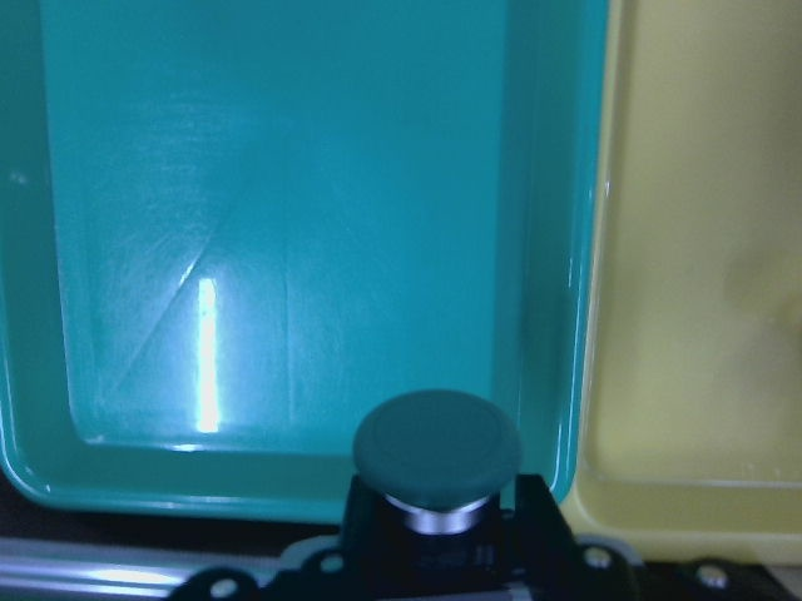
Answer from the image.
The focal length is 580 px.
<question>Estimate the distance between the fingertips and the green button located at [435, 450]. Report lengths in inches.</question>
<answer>The green button located at [435, 450] is 1.5 inches away.</answer>
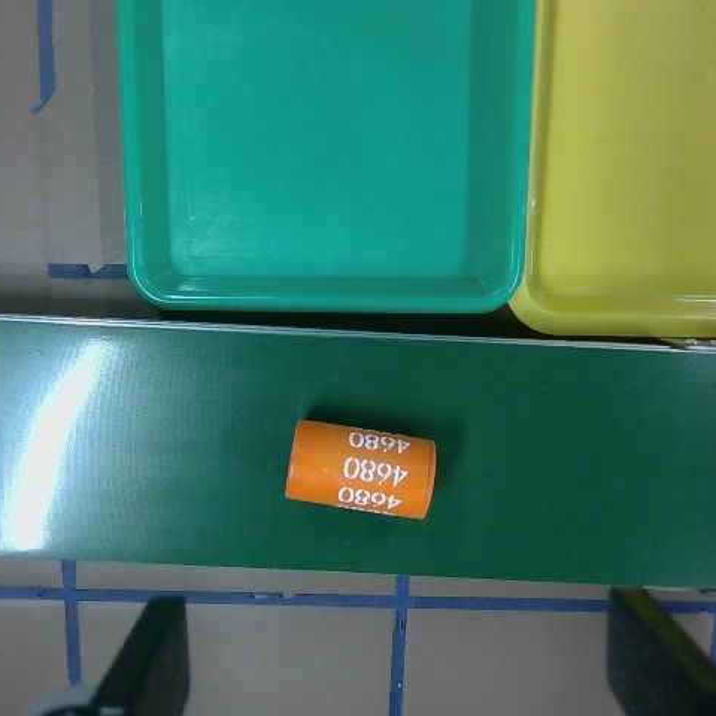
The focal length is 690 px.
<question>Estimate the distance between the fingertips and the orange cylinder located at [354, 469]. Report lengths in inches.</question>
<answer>The orange cylinder located at [354, 469] is 9.0 inches away.</answer>
